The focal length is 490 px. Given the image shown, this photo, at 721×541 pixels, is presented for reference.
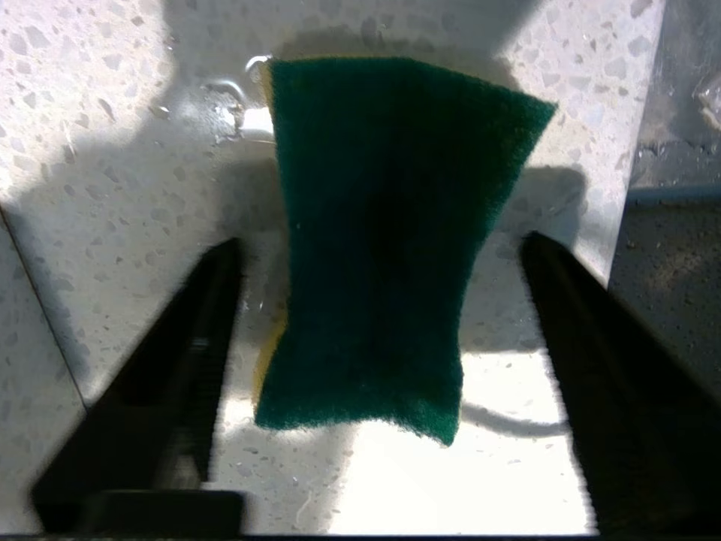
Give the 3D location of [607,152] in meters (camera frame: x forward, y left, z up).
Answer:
(0.122, -0.060, 0.029)

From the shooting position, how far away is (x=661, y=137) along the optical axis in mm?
323

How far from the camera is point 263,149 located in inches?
4.76

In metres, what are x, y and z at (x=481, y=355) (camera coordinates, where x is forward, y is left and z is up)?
(0.148, -0.036, -0.026)

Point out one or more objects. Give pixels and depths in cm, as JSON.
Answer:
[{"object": "green sponge", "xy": [386, 240], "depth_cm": 11.2}, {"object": "table", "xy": [85, 150], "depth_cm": 11.9}]

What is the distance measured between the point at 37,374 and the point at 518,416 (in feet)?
0.478

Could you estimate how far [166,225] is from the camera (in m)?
0.129

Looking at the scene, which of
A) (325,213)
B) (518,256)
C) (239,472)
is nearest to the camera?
(325,213)

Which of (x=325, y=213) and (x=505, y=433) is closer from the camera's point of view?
(x=325, y=213)

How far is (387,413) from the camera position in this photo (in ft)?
0.370

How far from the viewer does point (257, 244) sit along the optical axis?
132 millimetres

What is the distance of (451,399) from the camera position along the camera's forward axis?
10.9 centimetres

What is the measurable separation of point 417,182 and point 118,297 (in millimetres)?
91

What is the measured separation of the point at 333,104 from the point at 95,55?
63 mm

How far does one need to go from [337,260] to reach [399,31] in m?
0.053

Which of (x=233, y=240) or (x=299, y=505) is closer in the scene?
(x=233, y=240)

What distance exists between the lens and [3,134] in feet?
0.382

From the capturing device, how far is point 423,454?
16.6 cm
